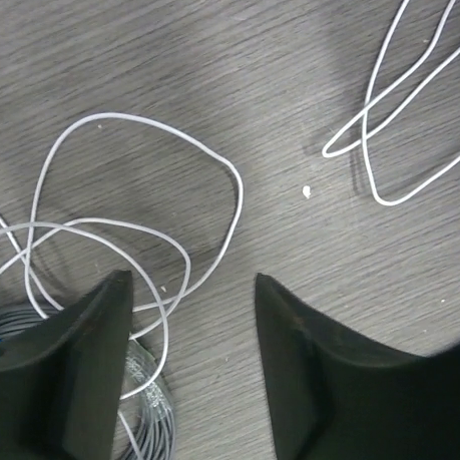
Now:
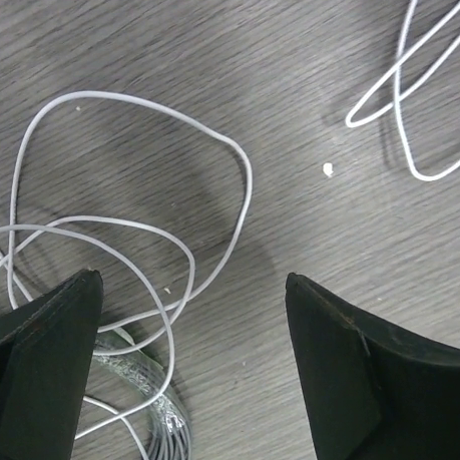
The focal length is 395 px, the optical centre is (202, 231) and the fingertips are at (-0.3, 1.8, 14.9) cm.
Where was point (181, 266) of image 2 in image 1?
[177, 267]
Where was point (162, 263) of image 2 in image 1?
[161, 263]
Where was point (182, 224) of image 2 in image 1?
[181, 231]
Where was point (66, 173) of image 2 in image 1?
[84, 180]
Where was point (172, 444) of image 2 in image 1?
[158, 431]
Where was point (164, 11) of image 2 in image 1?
[179, 53]
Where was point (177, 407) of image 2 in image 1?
[166, 396]
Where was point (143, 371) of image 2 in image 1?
[138, 359]
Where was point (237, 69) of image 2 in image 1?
[235, 103]
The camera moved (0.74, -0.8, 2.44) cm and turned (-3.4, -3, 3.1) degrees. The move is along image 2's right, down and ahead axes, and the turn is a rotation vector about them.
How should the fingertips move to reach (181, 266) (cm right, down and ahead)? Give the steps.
In image 1: (177, 267)
Lens distortion: small
With the camera's turn undone = (177, 267) rotated by (3.4, 3, -3.1) degrees = (199, 244)
Shift in y = 244 - 266 = -22 px
Pixels from centre = 244 - 231 = 13 px
Depth = (focal length * move down - pixels from centre * move ahead) / shift = (395 * (-0.8) - 13 * 2.44) / (-22) = (-316 - 31.72) / (-22) = -347.72 / (-22) = 15.8 cm
Right of the camera = (x - centre x) * depth / focal length = (181 - 202) * 15.8 / 395 = -0.8 cm
Down from the camera = (y - centre y) * depth / focal length = (266 - 231) * 15.8 / 395 = 1.4 cm
From the fingertips = (right, down, depth) - fingertips = (-0.8, 1.4, 15.8) - (-0.3, 1.8, 14.9) = (-0.5, -0.4, 0.9) cm
Would closing now pinch that exact spot? maybe
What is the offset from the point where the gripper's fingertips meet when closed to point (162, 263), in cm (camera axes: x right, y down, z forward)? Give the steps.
In image 1: (161, 263)
Lens distortion: small
With the camera's turn undone = (161, 263) rotated by (3.4, 3, -3.1) degrees = (183, 241)
Shift in y = 241 - 263 = -22 px
Pixels from centre = 241 - 231 = 10 px
Depth = (focal length * move down - pixels from centre * move ahead) / shift = (395 * (-0.8) - 10 * 2.44) / (-22) = (-316 - 24.4) / (-22) = -340.4 / (-22) = 15.5 cm
Right of the camera = (x - centre x) * depth / focal length = (162 - 202) * 15.5 / 395 = -1.6 cm
Down from the camera = (y - centre y) * depth / focal length = (263 - 231) * 15.5 / 395 = 1.3 cm
From the fingertips = (right, down, depth) - fingertips = (-1.6, 1.3, 15.5) - (-0.3, 1.8, 14.9) = (-1.3, -0.5, 0.6) cm
Would closing now pinch that exact spot? maybe
